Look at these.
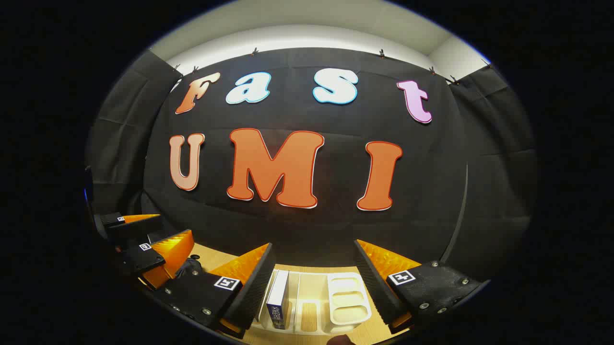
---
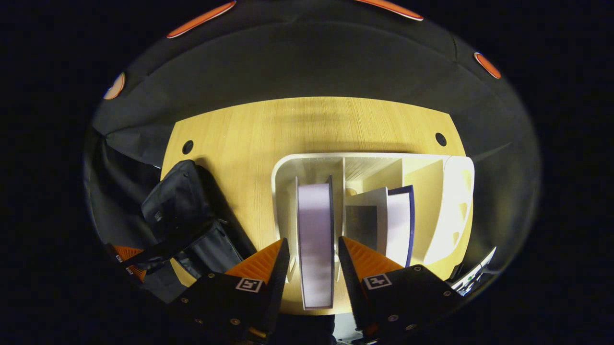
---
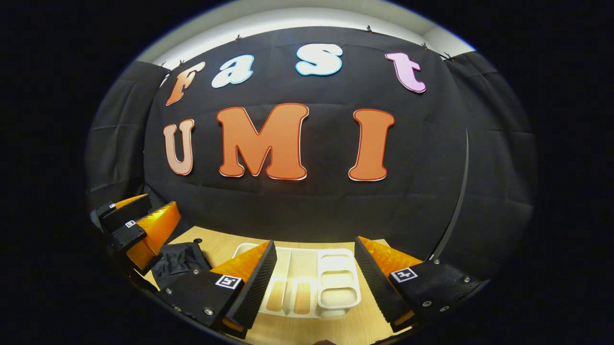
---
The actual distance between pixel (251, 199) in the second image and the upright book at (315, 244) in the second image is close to 10.4 inches.
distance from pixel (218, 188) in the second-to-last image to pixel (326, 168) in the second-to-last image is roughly 11.6 inches
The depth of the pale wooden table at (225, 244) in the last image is 23.7 inches.
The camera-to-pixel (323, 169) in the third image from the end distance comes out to 21.1 inches.
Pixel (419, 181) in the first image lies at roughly 22.1 inches from the camera.
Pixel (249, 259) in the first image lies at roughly 4.2 inches from the camera.
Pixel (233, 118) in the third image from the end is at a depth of 21.0 inches.
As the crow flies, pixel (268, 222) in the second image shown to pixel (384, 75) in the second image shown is 18.6 inches.
